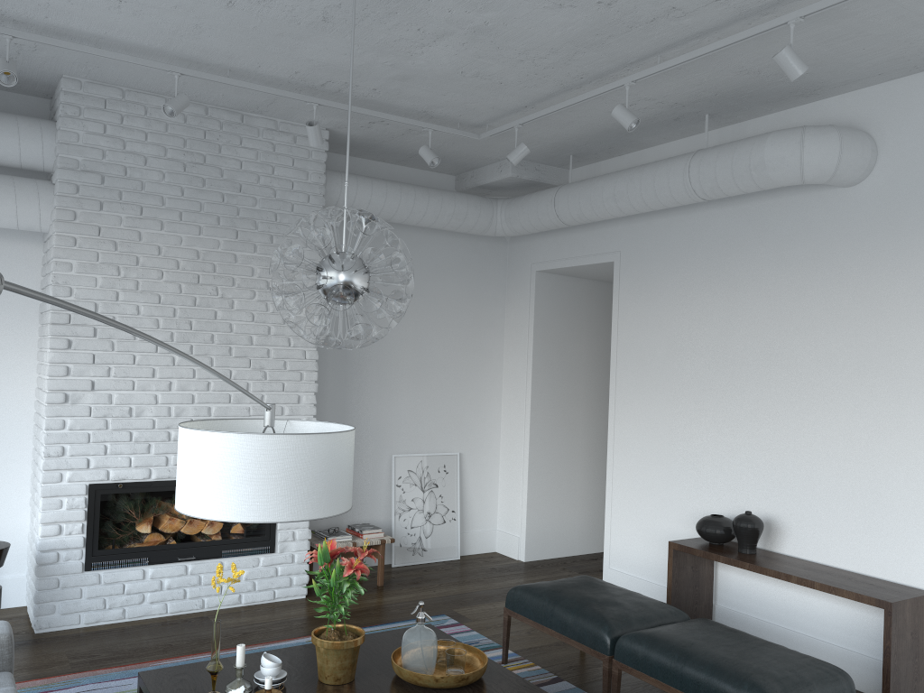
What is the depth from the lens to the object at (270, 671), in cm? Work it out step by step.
Edges: (265, 651), (265, 690)
Actual size across the line of sight ~ 14.5 cm
Apparent size = 690 - 651 = 39 px
Focal length ~ 800 px
Distance = focal length * actual size / apparent size = 800 * 14.5 / 39 = 297.4 cm
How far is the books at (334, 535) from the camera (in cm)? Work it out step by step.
Edges: (312, 530), (350, 542)
Actual size across the line of sight ~ 29.3 cm
Apparent size = sqrt((350 - 312)**2 + (542 - 530)**2) = 40 px
Distance = focal length * actual size / apparent size = 800 * 29.3 / 40 = 586.0 cm
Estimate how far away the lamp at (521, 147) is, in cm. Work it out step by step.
Edges: (520, 125), (510, 163)
Actual size across the line of sight ~ 24.1 cm
Apparent size = sqrt((520 - 510)**2 + (163 - 125)**2) = 39 px
Distance = focal length * actual size / apparent size = 800 * 24.1 / 39 = 494.4 cm
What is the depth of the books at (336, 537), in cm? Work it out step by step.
Edges: (312, 536), (352, 537)
Actual size across the line of sight ~ 29.5 cm
Apparent size = sqrt((352 - 312)**2 + (537 - 536)**2) = 40 px
Distance = focal length * actual size / apparent size = 800 * 29.5 / 40 = 590.0 cm
